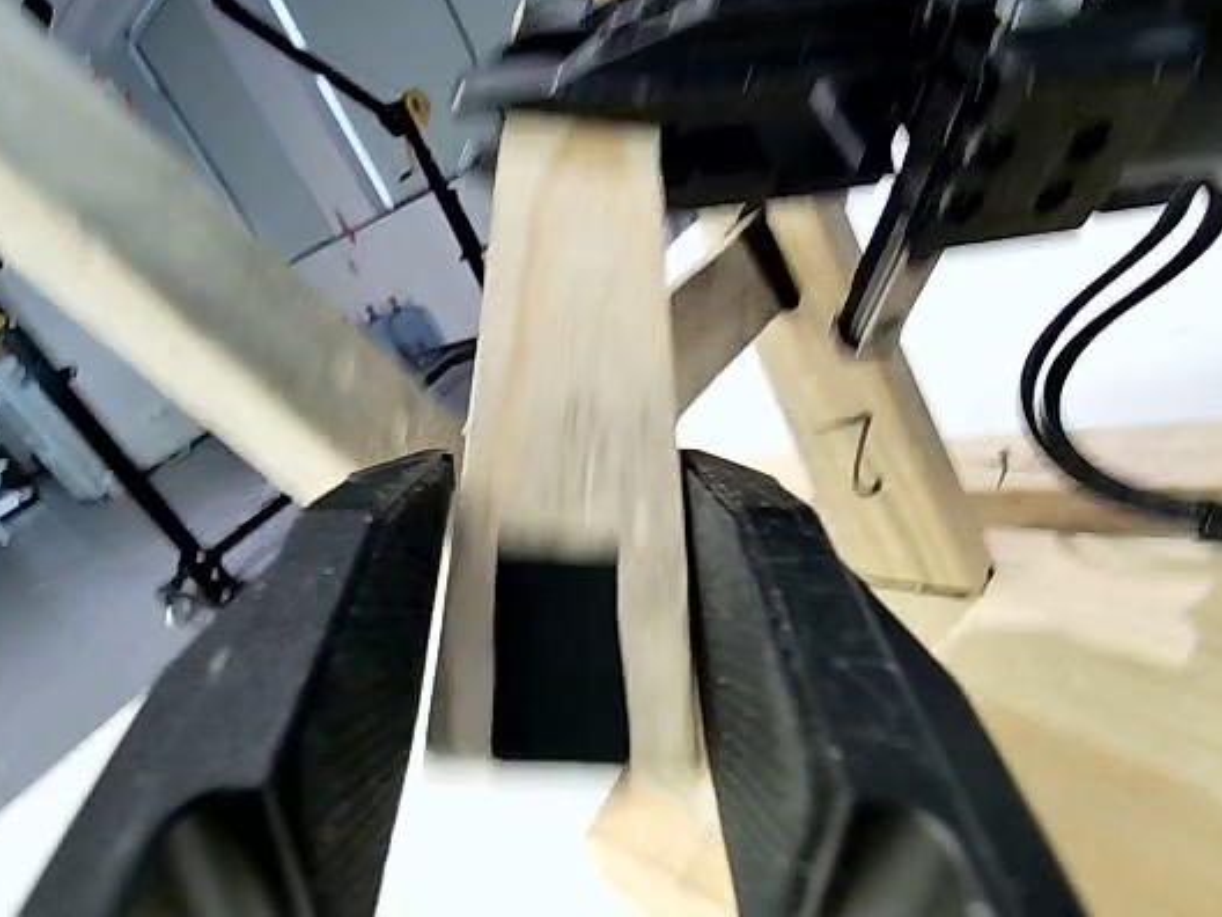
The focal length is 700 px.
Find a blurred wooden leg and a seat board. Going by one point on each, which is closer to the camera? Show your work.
Blurred wooden leg: pixel (112, 232), depth ~ 9.2 cm
Seat board: pixel (1158, 735), depth ~ 17.2 cm
Compare the depths: 9.2 < 17.2
Closer to the camera: blurred wooden leg
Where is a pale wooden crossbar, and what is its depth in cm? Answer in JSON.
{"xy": [570, 313], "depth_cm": 10.6}
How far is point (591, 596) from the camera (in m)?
0.08
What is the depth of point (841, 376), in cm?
20.4
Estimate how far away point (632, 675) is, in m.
0.08
